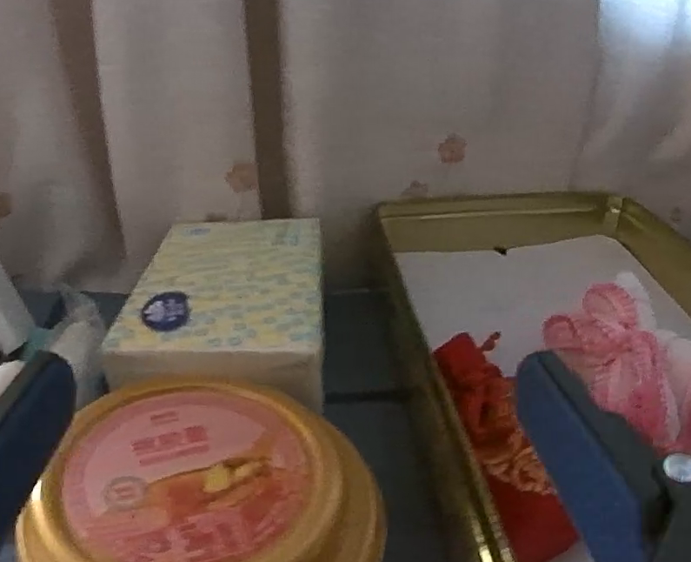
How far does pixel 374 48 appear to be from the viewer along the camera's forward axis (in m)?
0.28

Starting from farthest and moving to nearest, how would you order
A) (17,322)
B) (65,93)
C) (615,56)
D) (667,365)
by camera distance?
(615,56) > (65,93) > (17,322) > (667,365)

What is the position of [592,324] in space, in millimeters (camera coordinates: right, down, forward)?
(116, 24, 232)

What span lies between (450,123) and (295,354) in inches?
7.13

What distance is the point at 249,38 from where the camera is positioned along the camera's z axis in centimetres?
26.1

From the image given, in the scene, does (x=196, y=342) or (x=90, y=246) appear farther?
(x=90, y=246)

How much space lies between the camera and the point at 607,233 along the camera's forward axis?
0.37 m

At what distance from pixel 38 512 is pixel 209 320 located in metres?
0.11

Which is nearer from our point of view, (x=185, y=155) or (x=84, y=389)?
(x=84, y=389)

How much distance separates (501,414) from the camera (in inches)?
7.55

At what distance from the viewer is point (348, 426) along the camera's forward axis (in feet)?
0.79

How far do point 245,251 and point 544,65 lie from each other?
208mm

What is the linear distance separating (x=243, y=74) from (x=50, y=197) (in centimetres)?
14.5

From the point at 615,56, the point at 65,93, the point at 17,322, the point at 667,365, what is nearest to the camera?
the point at 667,365

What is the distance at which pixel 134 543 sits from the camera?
125mm

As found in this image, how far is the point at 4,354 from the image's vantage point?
0.23m

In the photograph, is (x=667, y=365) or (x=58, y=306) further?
(x=58, y=306)

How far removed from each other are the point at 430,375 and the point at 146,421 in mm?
104

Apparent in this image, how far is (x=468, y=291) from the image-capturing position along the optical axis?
0.32 metres

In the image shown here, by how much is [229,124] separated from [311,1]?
0.271 ft

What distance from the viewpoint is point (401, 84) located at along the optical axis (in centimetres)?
29.0

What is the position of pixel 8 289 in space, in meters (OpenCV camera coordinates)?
(-0.179, 0.010, 0.244)

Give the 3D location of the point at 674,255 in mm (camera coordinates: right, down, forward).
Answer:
(216, -9, 301)
